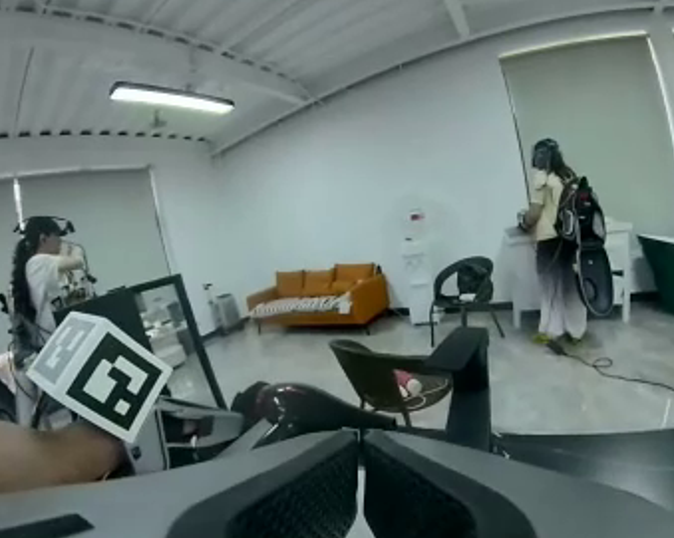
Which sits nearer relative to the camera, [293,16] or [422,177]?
[293,16]

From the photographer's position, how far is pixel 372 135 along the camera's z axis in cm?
303.9

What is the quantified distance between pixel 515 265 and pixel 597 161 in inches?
51.98

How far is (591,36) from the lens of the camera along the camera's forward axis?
1.797m

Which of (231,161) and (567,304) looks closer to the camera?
(567,304)

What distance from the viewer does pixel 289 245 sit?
12.530ft

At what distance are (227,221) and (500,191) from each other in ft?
11.663

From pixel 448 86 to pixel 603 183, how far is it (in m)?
1.741

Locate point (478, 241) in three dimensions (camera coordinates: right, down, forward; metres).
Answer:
(1.364, -0.280, 2.721)

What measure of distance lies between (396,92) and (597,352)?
2.939 meters

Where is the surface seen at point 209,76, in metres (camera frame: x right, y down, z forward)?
(-1.089, -1.611, 2.231)

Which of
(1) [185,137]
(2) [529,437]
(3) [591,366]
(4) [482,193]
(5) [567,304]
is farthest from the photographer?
(1) [185,137]

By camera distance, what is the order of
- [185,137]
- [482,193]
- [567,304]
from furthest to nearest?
[185,137]
[482,193]
[567,304]

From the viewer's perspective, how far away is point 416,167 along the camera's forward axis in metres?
2.889

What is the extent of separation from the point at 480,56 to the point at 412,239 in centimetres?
193.1

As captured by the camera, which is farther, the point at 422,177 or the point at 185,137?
the point at 185,137

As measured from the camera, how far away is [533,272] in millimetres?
2134

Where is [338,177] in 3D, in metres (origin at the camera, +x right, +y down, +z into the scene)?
(0.013, -1.029, 3.322)

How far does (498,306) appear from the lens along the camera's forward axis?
2.719 m

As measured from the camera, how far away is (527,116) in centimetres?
232.2

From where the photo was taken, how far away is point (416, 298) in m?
2.842

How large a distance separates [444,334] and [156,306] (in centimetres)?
216.6

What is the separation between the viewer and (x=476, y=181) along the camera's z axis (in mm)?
2635
